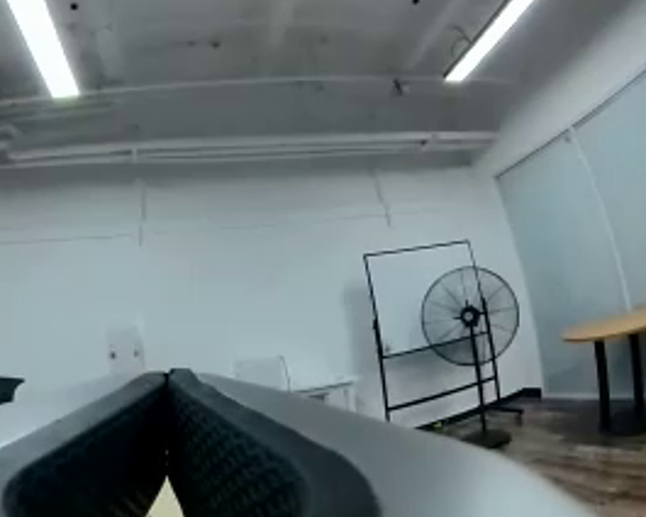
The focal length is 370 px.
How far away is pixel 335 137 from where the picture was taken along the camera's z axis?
3177 millimetres

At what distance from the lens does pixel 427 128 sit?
13.308ft

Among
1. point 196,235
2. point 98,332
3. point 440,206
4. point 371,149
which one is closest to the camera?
point 98,332

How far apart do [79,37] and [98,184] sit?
4.395 feet

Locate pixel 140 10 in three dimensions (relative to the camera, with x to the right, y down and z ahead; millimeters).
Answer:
(-1275, -1916, 2189)

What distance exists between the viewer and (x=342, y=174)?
3783mm

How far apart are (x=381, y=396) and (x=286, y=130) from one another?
2.593 m

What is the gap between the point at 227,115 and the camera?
336.8 centimetres

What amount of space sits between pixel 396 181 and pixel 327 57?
1.444m

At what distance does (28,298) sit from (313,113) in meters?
3.254

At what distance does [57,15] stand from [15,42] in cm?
45.8

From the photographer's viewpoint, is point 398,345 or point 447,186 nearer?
point 398,345

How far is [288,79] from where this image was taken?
2572mm

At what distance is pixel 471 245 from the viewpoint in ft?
13.557

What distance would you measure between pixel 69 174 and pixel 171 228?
113.0cm

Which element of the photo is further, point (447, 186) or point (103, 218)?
point (447, 186)

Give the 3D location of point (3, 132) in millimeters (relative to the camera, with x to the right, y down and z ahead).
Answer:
(-2503, -975, 2081)

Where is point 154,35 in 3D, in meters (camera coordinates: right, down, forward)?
(-1.287, -1.873, 2.497)

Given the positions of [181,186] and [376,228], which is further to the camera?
[376,228]

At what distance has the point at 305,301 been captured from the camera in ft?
10.941

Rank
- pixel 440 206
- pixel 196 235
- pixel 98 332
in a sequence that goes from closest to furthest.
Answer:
pixel 98 332
pixel 196 235
pixel 440 206

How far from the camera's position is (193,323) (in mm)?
2927

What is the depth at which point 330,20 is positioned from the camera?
3.014 m
